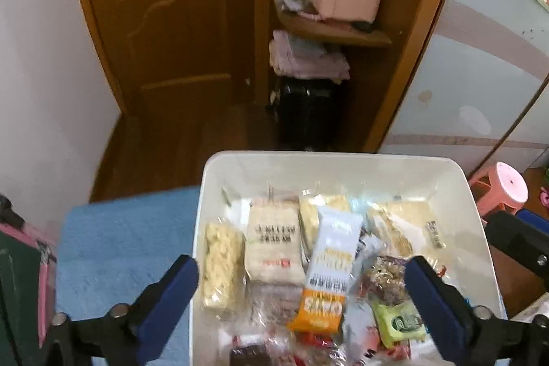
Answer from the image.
Q1. For a two-finger grasp, how wide is the pale rice cracker pack?
(a) 3.3 in
(b) 2.3 in
A1. b

Q2. between the blue fuzzy cloth and the white plastic bin which is further from camera
(a) the white plastic bin
(b) the blue fuzzy cloth
A2. b

Q3. Depth to the pale rice cracker pack, please.
(a) 6.0 in
(b) 9.9 in
A3. b

